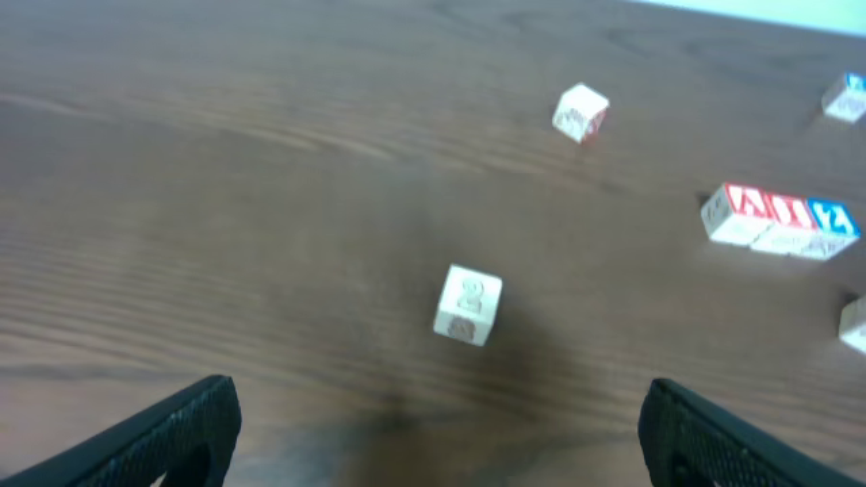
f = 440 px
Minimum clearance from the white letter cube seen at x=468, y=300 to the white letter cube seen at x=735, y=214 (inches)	7.0 inches
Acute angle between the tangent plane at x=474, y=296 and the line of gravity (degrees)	88°
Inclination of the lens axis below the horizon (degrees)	54°
